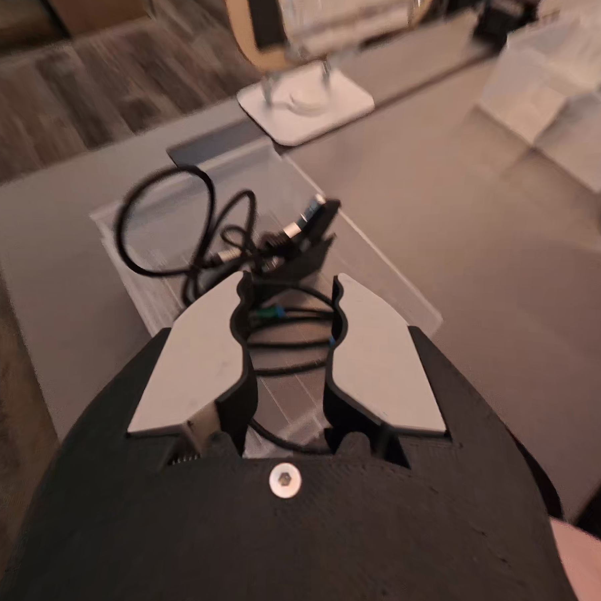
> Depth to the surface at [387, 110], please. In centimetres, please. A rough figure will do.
About 51 centimeters from the camera.
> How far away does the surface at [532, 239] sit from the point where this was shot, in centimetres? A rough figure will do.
Maybe 41 centimeters.
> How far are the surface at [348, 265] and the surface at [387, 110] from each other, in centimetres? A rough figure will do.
About 39 centimeters.
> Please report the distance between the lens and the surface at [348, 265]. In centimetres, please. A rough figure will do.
33 centimeters, roughly.
